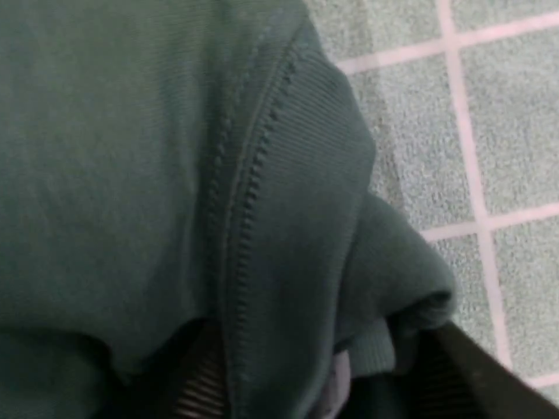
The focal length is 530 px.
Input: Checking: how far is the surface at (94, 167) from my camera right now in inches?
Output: 3.9 inches or so.
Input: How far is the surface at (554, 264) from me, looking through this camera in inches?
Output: Depth: 4.4 inches.
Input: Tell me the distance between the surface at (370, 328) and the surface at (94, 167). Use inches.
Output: Approximately 2.3 inches.
